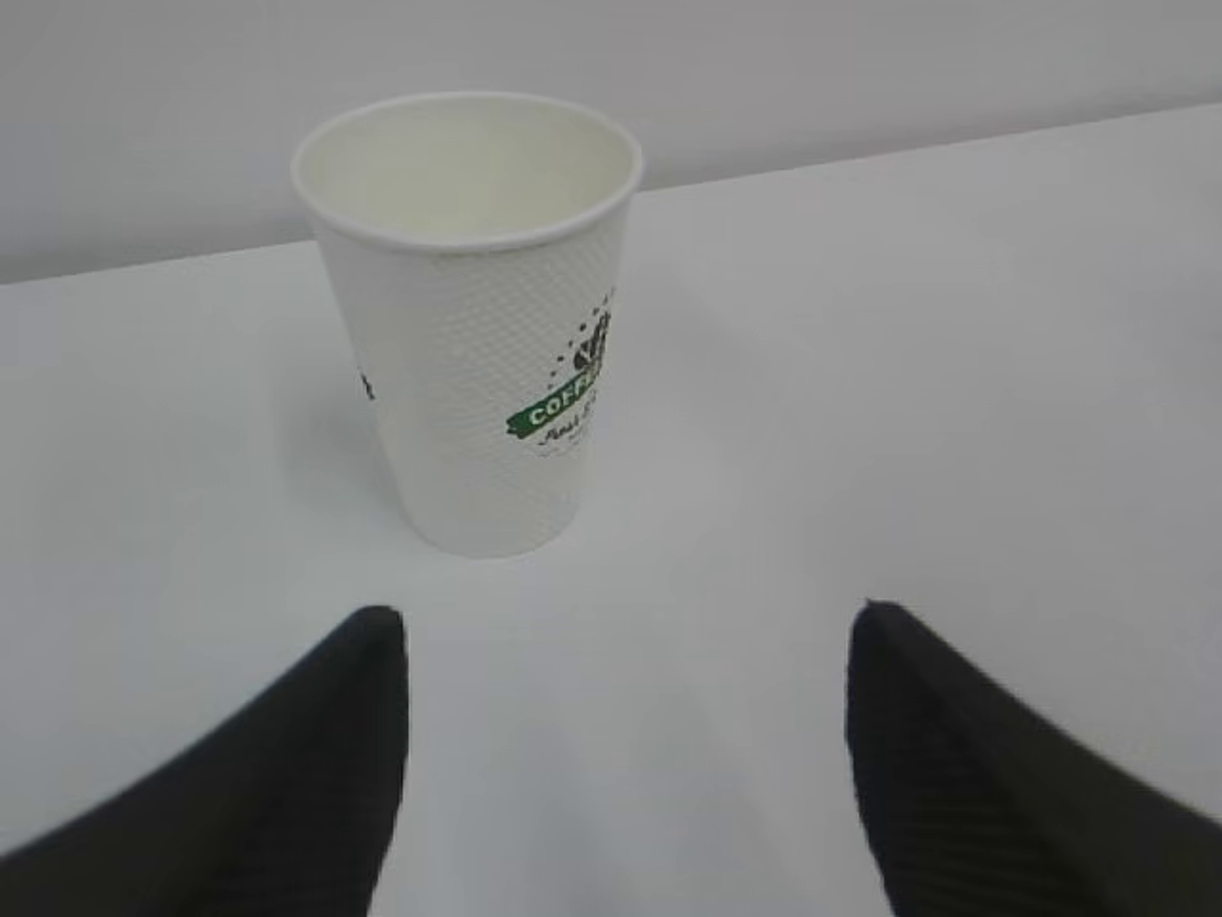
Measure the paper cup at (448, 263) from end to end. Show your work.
Real span ≈ 12.1 cm
Endpoints: (402, 501), (481, 93)
Span in the image = √((481 - 402)² + (501 - 93)²) = 416 px
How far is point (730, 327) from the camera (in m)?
0.392
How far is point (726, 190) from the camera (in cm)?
49.0
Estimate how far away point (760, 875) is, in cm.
21.6
